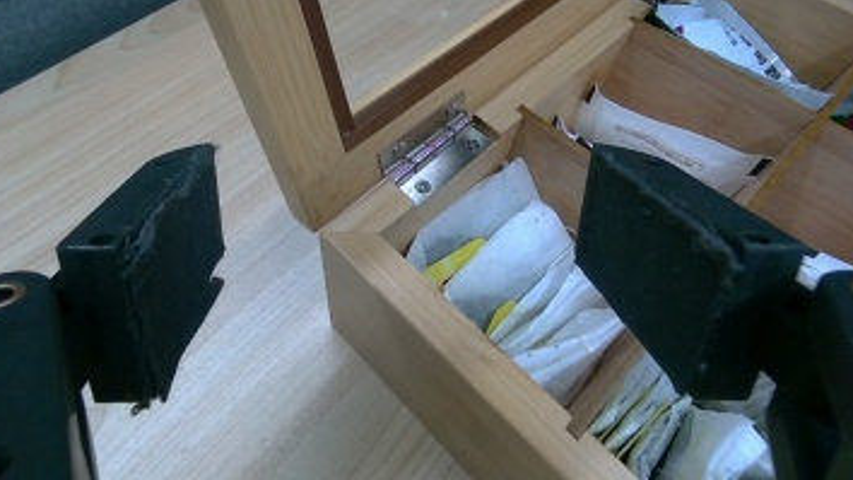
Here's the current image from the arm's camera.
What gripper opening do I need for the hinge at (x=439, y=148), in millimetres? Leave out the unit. 18
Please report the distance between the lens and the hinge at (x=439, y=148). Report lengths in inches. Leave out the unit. 6.5
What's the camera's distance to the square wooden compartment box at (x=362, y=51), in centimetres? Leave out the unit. 29.9
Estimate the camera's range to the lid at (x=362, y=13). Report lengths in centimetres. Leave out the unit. 31.9
